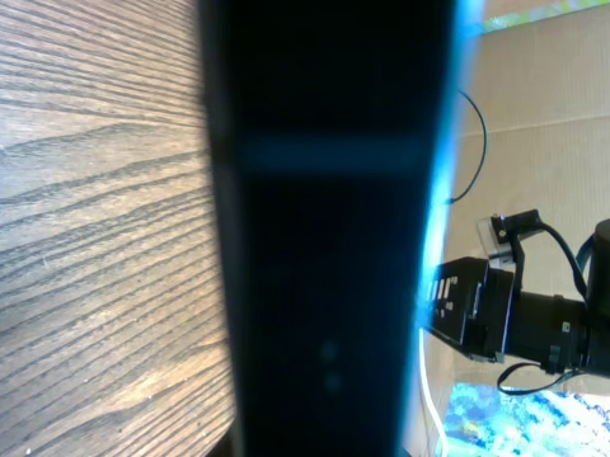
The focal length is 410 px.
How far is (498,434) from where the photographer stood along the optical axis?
3.307 feet

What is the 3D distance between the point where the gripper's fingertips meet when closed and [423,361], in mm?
658

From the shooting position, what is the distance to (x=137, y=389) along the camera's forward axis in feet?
0.632

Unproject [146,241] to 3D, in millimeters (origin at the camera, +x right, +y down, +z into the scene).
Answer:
(-77, 6, 203)

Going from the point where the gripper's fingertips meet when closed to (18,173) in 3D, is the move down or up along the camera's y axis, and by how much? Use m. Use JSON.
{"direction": "up", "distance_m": 0.054}

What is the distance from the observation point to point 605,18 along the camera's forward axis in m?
0.786

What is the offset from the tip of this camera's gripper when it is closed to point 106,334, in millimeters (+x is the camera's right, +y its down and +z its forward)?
(-88, 12, 86)

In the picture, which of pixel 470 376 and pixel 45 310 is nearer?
pixel 45 310

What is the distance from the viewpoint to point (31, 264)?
156 mm

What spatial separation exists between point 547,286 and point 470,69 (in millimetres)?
509

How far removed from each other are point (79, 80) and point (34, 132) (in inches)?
1.29

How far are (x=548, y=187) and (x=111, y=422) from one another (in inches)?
36.48

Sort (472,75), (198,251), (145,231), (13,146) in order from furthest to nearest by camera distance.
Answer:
1. (472,75)
2. (198,251)
3. (145,231)
4. (13,146)

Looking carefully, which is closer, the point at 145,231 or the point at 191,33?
the point at 145,231

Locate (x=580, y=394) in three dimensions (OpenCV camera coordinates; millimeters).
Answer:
(631, 381, 919)

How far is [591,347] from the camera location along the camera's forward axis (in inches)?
11.82

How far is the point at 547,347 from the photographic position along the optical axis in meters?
0.313

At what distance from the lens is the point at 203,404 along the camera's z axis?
7.6 cm

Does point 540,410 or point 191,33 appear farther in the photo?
point 540,410

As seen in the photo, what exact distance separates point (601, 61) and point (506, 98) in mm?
181

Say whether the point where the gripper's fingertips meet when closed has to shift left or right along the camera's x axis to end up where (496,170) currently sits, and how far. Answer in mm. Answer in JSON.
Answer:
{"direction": "right", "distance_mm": 423}

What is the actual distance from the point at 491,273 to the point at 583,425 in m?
0.882

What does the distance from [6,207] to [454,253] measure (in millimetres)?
935

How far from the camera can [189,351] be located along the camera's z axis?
0.224m

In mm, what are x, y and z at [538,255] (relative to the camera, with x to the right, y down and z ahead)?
(511, 60, 885)

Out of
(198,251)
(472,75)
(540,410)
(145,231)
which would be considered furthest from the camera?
(540,410)

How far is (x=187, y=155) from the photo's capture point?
23.2 cm
